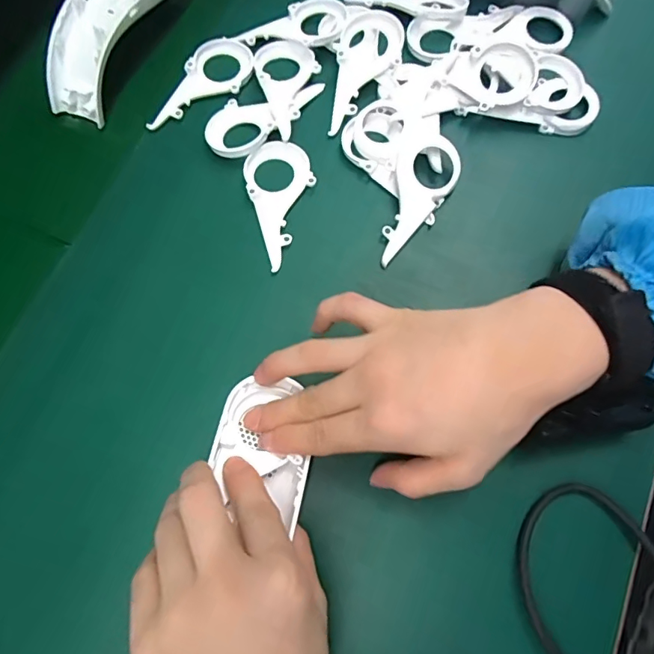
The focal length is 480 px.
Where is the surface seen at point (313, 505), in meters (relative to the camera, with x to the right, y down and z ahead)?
(-0.007, 0.101, 0.270)

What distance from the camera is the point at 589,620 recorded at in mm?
259

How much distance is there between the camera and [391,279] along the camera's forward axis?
0.31 meters

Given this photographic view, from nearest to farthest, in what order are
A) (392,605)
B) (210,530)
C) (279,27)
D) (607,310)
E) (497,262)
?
(210,530)
(607,310)
(392,605)
(497,262)
(279,27)

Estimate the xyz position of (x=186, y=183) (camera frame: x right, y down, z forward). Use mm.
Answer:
(-99, -101, 336)

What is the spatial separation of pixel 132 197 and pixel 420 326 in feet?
0.74

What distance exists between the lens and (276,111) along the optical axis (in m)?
0.33

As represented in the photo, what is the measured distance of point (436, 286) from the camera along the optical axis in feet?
1.02

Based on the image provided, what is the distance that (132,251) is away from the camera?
33.3cm

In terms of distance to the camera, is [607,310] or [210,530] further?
[607,310]

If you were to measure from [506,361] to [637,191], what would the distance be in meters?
0.12

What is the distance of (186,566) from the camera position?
0.18 meters

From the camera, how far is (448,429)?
0.721 feet

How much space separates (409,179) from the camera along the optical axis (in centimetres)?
31.7

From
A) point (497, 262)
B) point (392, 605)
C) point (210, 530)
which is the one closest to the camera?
point (210, 530)

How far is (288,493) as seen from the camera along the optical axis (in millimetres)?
253

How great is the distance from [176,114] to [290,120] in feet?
0.28

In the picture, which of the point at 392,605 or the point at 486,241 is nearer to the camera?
the point at 392,605

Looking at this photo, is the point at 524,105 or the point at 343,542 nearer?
the point at 343,542

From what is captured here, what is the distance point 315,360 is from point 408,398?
5.3 cm

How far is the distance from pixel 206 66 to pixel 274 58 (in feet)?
0.17

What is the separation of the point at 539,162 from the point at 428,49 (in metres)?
0.12

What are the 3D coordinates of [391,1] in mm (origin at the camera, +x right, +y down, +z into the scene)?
(51, -255, 374)
